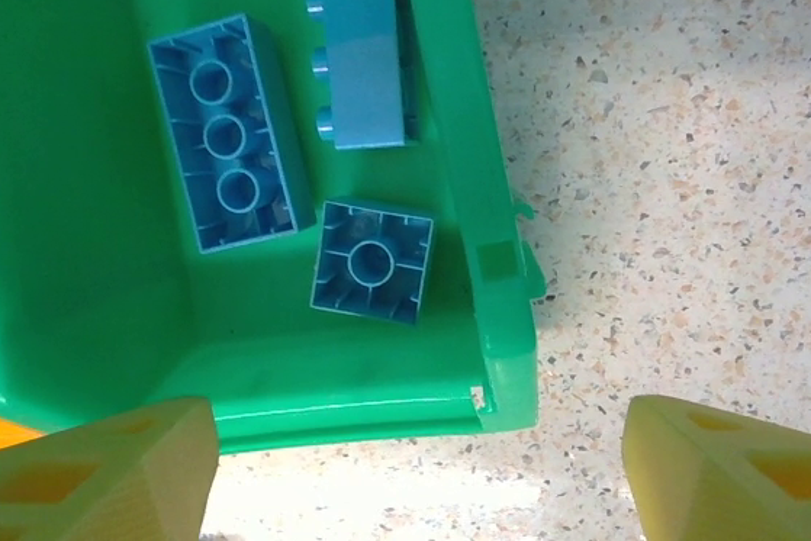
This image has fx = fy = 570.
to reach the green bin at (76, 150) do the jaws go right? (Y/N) N.
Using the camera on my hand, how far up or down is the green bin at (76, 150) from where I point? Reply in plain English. The up/down move of the end effector in its own frame that lines it up with the green bin at (76, 150) is 0.021 m up.
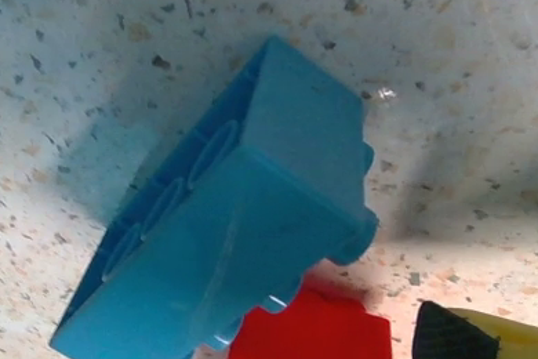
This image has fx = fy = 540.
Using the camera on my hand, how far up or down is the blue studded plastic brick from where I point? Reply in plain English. The up/down move of the end effector in its own frame that lines it up with the blue studded plastic brick is 0.030 m up.
